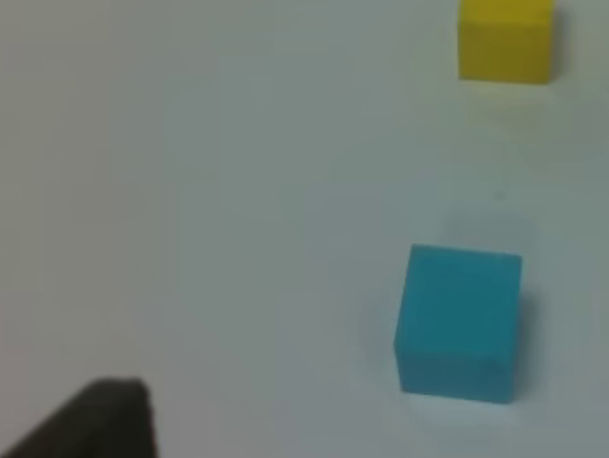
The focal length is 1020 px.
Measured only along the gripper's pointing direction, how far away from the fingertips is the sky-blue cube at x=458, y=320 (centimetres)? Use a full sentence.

Looking down the gripper's axis, the fingertips are behind the sky-blue cube at x=458, y=320 by 19.6 centimetres.

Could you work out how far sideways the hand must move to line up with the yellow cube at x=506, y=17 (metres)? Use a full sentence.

In the left-right direction, the yellow cube at x=506, y=17 is displaced from the claw by 0.027 metres to the right.

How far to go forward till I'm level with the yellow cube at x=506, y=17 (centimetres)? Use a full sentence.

The forward offset of the yellow cube at x=506, y=17 from the gripper's fingertips along the tool axis is 32.1 centimetres.

